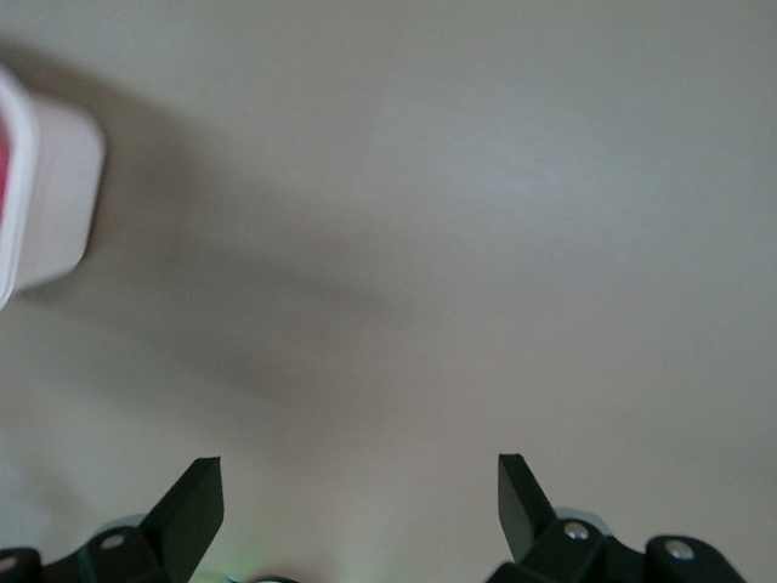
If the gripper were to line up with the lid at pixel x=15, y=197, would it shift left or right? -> To bring the tool in line with the lid at pixel x=15, y=197, nudge it left.
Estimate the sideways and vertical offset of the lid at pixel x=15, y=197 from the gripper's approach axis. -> Aligning the claw with the lid at pixel x=15, y=197 in the gripper frame takes 31.0 centimeters left and 11.4 centimeters up.
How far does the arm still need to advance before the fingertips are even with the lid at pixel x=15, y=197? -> The along-axis distance from the fingertips to the lid at pixel x=15, y=197 works out to 25.3 centimeters.
